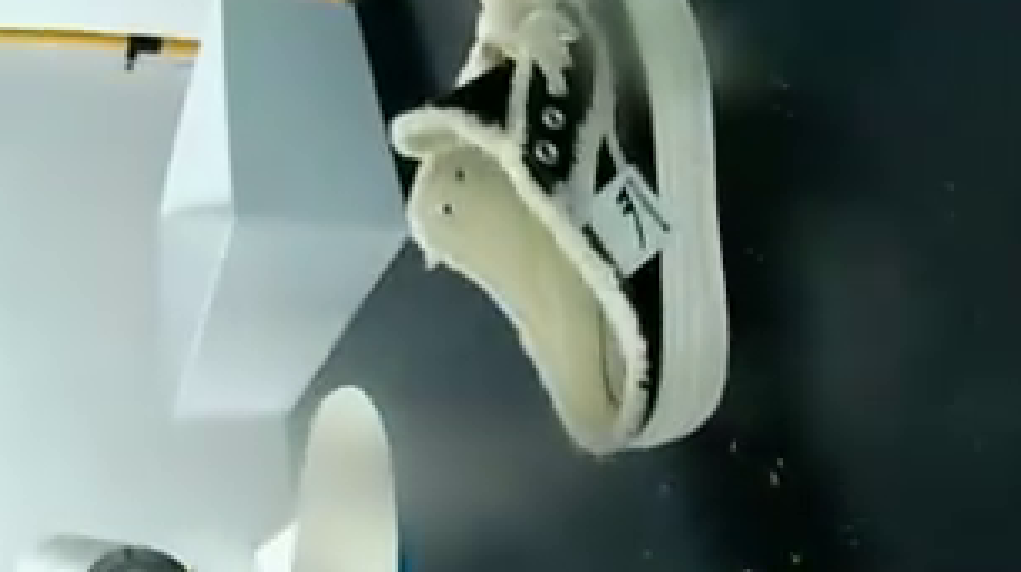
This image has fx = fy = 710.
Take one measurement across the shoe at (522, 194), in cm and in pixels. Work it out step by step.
Actual span ≈ 13.7 cm
Edges: (411, 203), (715, 181)
Span in pixels = sqrt((715 - 411)^2 + (203 - 181)^2) = 305 px
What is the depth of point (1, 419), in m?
1.40
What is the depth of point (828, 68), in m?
0.24
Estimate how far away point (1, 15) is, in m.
1.73
